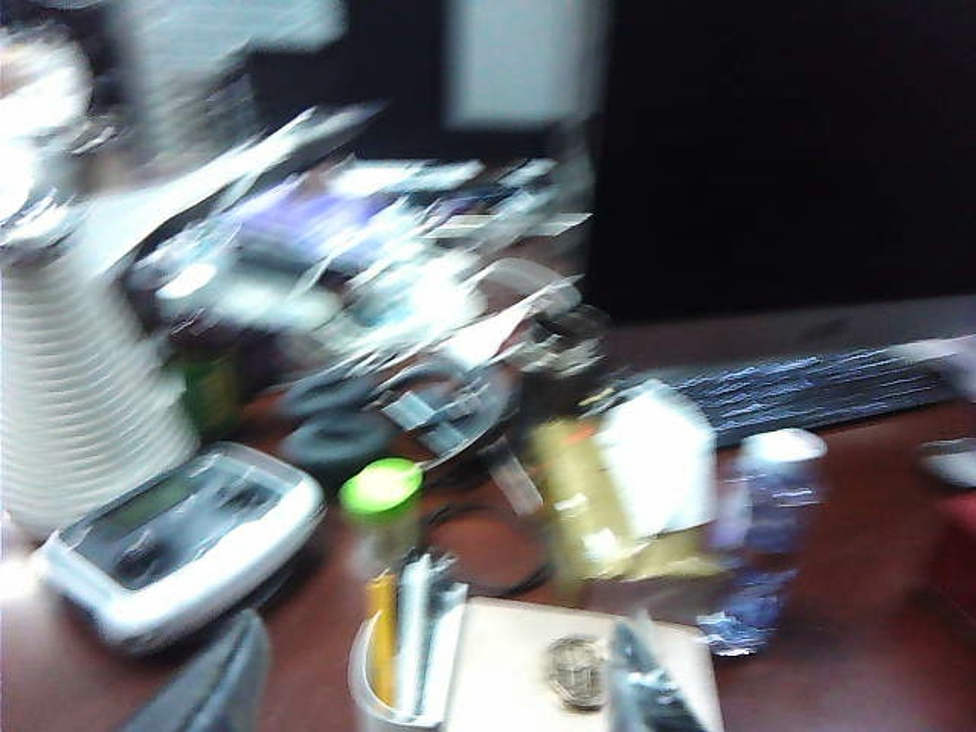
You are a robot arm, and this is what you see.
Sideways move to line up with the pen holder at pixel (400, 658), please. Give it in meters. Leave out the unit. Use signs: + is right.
-0.050
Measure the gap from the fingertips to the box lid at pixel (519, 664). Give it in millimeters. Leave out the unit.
344
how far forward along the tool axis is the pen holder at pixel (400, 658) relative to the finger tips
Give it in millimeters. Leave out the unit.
188
